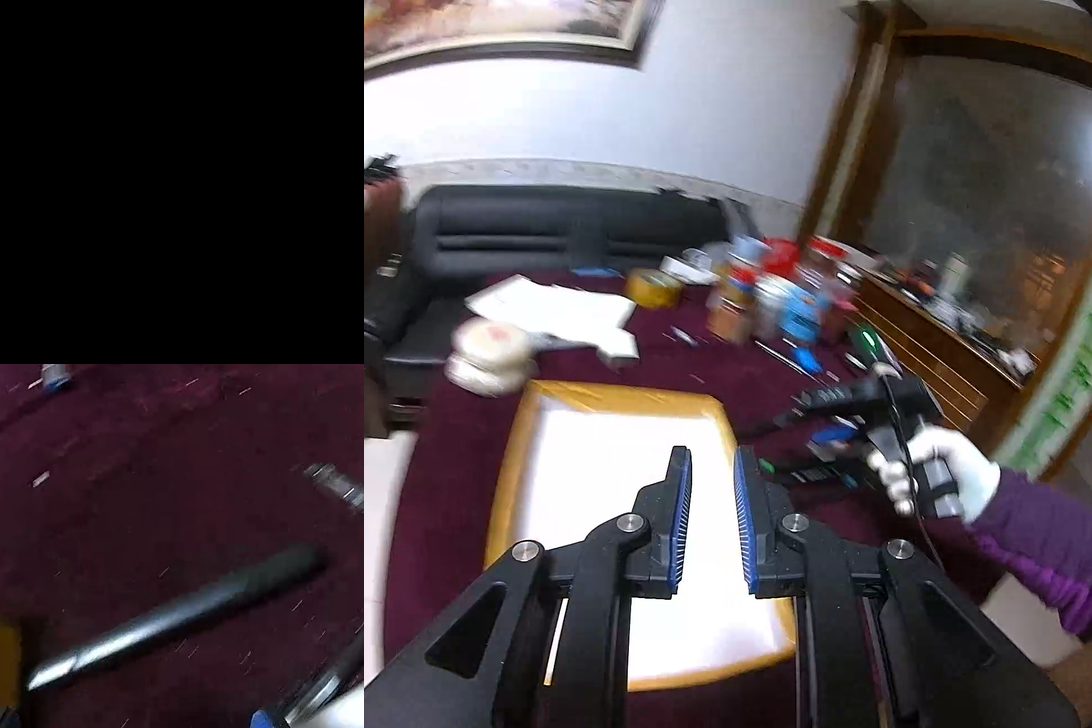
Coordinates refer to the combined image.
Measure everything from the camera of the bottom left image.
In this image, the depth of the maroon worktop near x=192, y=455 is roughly 20.4 centimetres.
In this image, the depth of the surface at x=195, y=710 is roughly 14.7 centimetres.
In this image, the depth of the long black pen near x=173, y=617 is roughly 15.7 centimetres.
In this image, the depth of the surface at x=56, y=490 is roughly 22.6 centimetres.
